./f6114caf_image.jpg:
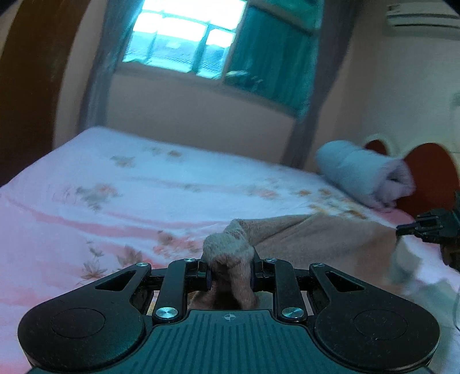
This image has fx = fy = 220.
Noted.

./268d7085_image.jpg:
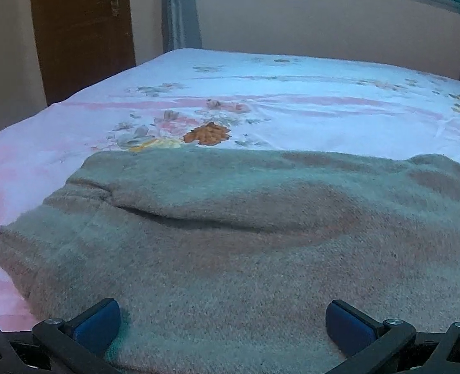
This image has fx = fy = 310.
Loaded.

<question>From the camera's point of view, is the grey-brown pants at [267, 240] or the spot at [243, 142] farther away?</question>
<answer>the spot at [243, 142]</answer>
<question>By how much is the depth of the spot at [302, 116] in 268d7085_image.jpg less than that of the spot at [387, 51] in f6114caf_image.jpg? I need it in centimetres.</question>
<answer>76.9 centimetres</answer>
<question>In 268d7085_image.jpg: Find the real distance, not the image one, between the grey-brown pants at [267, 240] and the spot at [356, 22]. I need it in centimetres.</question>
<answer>168.2 centimetres</answer>
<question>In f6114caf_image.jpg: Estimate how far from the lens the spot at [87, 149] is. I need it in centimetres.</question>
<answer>60.7 centimetres</answer>
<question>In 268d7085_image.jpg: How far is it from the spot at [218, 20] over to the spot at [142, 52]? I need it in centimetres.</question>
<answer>49.7 centimetres</answer>
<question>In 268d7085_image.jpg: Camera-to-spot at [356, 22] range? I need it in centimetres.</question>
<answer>142.0 centimetres</answer>
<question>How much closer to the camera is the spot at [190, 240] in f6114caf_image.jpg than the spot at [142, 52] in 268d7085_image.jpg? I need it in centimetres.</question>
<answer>137.0 centimetres</answer>
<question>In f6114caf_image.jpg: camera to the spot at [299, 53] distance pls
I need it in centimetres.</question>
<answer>162.0 centimetres</answer>
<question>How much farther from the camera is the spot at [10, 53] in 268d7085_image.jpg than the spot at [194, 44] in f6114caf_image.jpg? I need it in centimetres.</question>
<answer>34.2 centimetres</answer>
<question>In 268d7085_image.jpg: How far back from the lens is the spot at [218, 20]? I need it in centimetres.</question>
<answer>158.1 centimetres</answer>
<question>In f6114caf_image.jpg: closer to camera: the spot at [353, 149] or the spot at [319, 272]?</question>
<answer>the spot at [319, 272]</answer>
